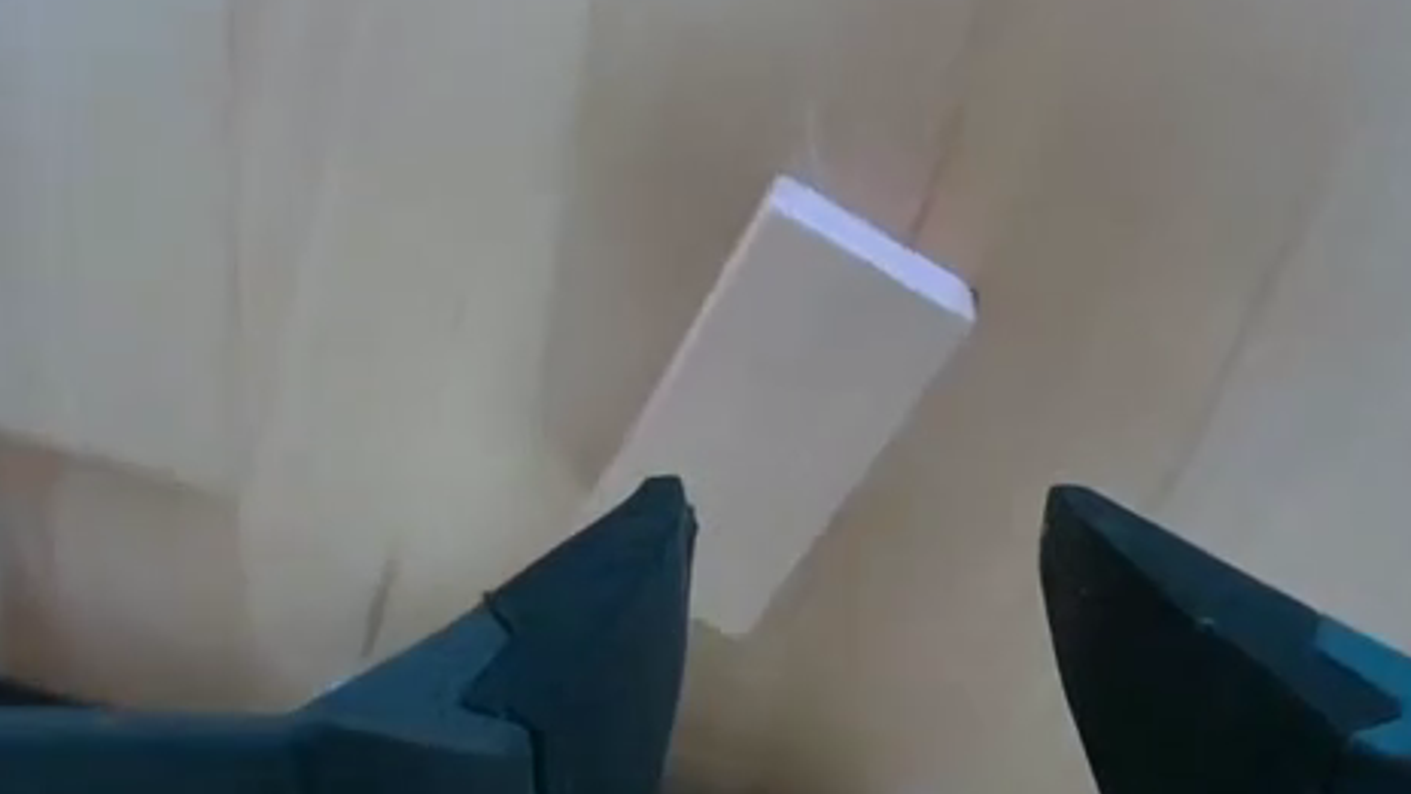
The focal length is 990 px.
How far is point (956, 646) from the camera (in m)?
0.159
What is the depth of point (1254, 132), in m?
0.123
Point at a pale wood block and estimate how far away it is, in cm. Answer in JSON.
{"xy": [801, 403], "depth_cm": 13.7}
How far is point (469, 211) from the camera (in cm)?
13.7
